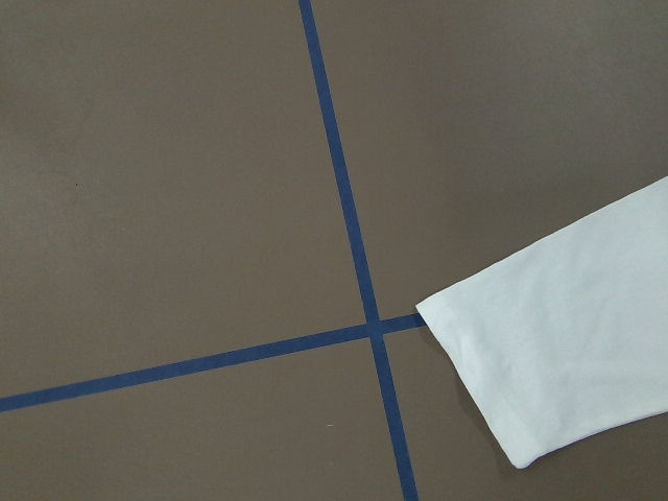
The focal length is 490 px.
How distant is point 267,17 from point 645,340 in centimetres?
38.4

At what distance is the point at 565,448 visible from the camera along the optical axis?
13.06 inches

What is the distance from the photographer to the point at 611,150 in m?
0.371

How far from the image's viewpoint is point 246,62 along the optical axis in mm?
399

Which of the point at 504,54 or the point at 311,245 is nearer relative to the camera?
the point at 311,245

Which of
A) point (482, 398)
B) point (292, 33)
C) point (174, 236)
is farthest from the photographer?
point (292, 33)

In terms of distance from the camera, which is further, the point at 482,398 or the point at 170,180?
the point at 170,180

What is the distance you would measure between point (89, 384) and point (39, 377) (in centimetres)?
3.9

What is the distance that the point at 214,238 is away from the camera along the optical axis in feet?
1.214

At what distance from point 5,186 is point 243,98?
202 mm

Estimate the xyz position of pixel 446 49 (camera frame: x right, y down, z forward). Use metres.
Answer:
(0.091, -0.166, 0.394)

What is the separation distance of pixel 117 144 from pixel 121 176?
2.8 cm

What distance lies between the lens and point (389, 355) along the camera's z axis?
13.70 inches

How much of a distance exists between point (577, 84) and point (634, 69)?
0.047 metres

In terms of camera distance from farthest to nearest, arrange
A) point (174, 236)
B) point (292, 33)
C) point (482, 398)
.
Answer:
point (292, 33) → point (174, 236) → point (482, 398)

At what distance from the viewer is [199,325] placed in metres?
0.357

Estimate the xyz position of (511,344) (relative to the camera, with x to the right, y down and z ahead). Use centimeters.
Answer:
(12.6, 6.5, 34.5)

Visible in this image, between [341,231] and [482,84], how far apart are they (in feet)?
0.539

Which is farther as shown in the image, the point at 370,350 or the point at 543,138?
the point at 543,138

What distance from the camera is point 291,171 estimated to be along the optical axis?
1.242 feet

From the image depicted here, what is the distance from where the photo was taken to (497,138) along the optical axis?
377 mm

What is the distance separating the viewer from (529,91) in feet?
1.259

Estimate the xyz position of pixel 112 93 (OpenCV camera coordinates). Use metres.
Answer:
(-0.182, -0.131, 0.398)
